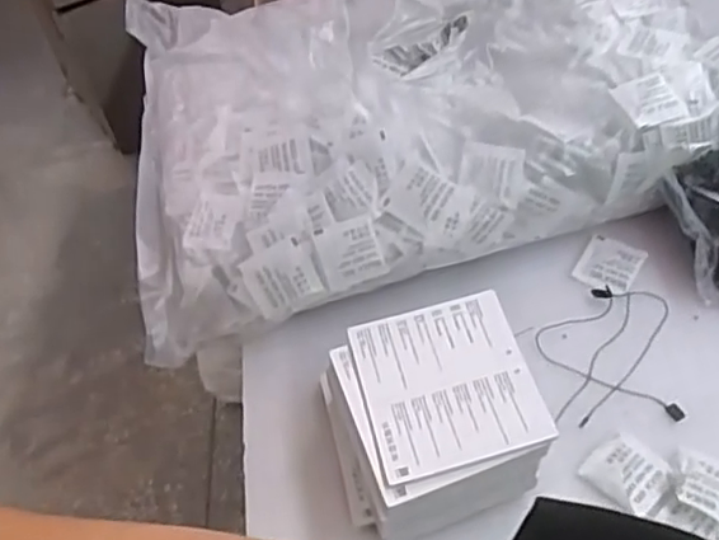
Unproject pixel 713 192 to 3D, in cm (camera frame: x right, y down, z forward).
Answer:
(23.1, -5.0, 49.3)

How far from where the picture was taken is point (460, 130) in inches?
20.27

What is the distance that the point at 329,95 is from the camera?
1.743 feet

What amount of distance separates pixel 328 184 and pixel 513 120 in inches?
5.30

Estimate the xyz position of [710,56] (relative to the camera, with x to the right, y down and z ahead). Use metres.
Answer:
(0.250, -0.152, 0.532)

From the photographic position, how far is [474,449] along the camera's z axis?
0.393 metres

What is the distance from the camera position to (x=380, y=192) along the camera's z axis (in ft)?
1.640

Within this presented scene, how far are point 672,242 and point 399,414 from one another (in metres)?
0.253

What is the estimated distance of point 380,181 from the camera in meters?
0.501

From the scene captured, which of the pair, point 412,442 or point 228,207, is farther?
point 228,207

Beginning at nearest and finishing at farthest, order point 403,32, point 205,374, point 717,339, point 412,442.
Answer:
point 412,442, point 717,339, point 403,32, point 205,374

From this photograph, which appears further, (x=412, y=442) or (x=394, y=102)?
(x=394, y=102)

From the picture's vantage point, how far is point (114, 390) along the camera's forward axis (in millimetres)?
1491

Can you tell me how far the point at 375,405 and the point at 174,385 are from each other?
106.8 cm

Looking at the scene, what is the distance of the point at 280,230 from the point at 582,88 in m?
0.235

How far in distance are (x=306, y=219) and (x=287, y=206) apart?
17 millimetres

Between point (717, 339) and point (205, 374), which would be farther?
point (205, 374)

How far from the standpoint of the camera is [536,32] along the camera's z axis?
57.8 cm

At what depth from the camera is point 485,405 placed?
0.413 m

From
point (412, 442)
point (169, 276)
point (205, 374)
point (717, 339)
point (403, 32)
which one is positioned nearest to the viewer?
point (412, 442)

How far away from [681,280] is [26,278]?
1.740 meters

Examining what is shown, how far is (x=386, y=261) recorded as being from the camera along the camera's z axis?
1.647 ft

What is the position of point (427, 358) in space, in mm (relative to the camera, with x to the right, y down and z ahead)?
(38, 50, 438)
